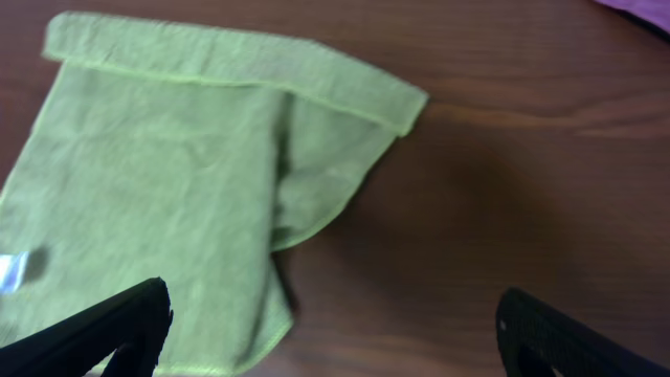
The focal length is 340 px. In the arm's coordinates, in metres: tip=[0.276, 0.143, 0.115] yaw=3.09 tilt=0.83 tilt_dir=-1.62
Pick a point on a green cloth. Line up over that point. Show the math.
Green cloth: at (215, 131)
Spot straight below the gripper: (332, 323)
Error right in the picture ≈ -0.087 m
Error up in the picture ≈ 0.130 m
Picture right, in the arm's axes = (cos(yaw), sin(yaw)) = (cos(3.09), sin(3.09)) = (-0.999, 0.052)
Picture up, in the arm's axes = (-sin(yaw), cos(yaw)) = (-0.052, -0.999)
Move = error right * picture right + error up * picture up = -0.087 * (-0.999, 0.052) + 0.130 * (-0.052, -0.999) = (0.080, -0.134) m
New position = tip + move = (0.276, 0.143) + (0.080, -0.134) = (0.356, 0.009) m
Length of the move = sqrt(0.080^2 + (-0.134)^2) = 0.156 m
Already lined up (within 0.02 m)? 0.156 >= 0.02, so no
